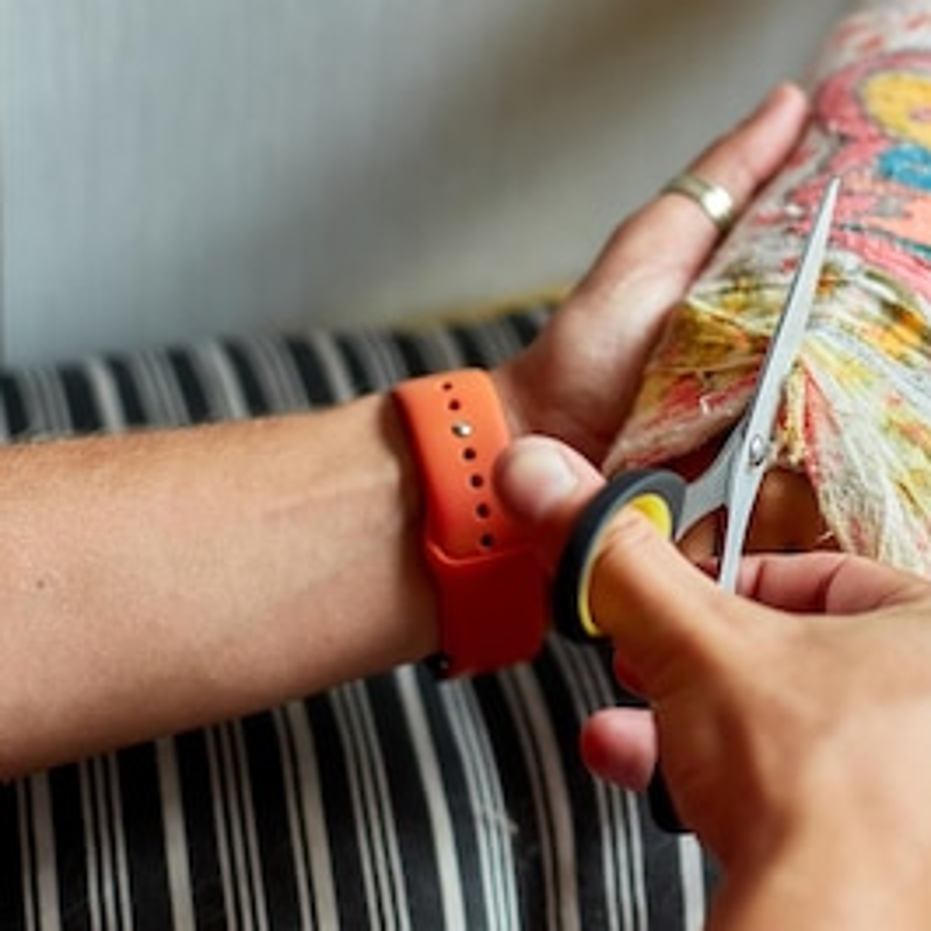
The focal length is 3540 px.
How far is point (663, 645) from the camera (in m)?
0.636
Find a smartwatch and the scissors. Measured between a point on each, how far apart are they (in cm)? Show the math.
Smartwatch: at (470, 526), depth ≈ 77.9 cm
Scissors: at (698, 491), depth ≈ 70.8 cm
Offset across the image ≈ 5.5 cm
Depth offset = 77.9 - 70.8 = 7.1 cm
Total distance = sqrt(offset across the image^2 + depth offset^2) = sqrt(5.5^2 + 7.1^2) = 9.0 cm
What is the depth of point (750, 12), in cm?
100.1
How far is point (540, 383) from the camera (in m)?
0.816
